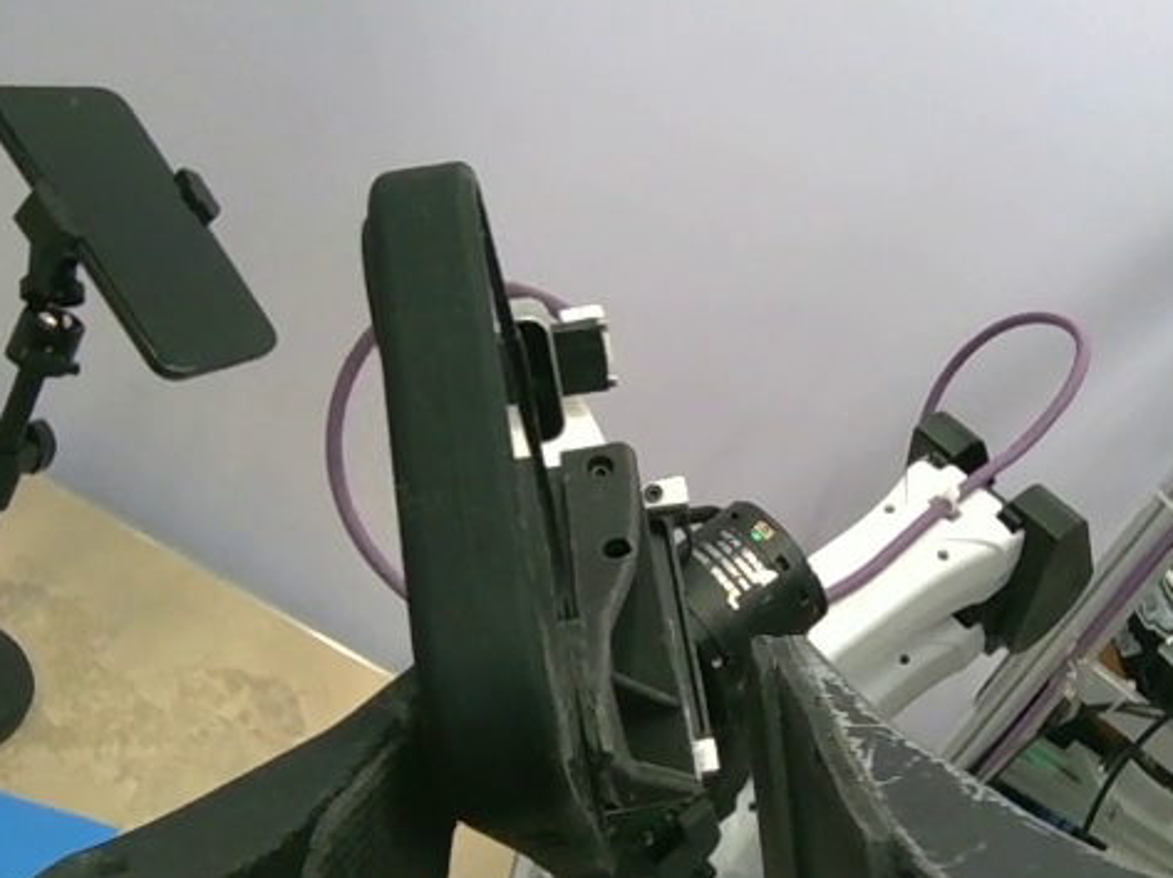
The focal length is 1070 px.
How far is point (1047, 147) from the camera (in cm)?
72.0
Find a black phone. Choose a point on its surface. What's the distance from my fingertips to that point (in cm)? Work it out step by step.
Where the fingertips would meet: pixel (629, 662), depth ≈ 14.8 cm
Black phone: pixel (75, 137), depth ≈ 46.7 cm
Forward = object depth − fingertip depth = 46.7 − 14.8 = 31.9 cm
Right of the fingertips ≈ -26.2 cm
Down from the fingertips ≈ -17.7 cm
Distance = √(forward² + right² + down²) = √(31.9² + (-26.2)² + (-17.7)²) = 44.9 cm
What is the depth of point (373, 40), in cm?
71.4
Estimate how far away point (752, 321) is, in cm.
76.5
